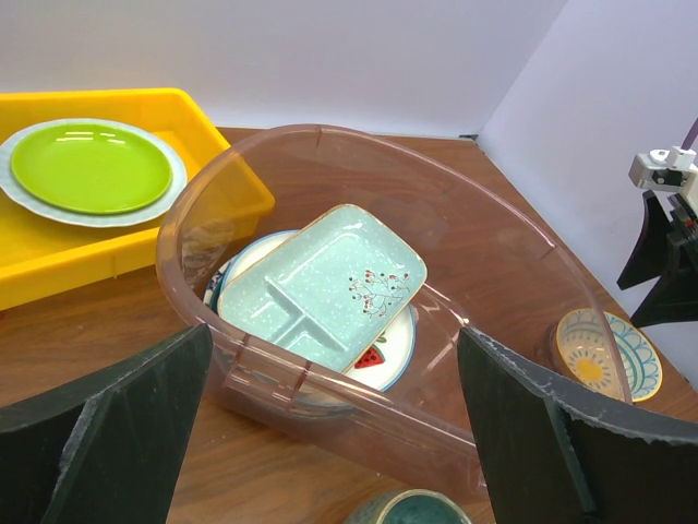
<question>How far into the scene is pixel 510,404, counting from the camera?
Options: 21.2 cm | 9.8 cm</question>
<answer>9.8 cm</answer>
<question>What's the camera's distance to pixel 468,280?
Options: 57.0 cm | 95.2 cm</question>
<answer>57.0 cm</answer>
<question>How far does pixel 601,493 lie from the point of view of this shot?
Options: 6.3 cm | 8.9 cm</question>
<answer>6.3 cm</answer>
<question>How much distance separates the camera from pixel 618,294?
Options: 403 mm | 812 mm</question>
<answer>812 mm</answer>
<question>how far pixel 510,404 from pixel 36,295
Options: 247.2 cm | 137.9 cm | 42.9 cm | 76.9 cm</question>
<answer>42.9 cm</answer>
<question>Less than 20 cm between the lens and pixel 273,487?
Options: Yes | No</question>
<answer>No</answer>
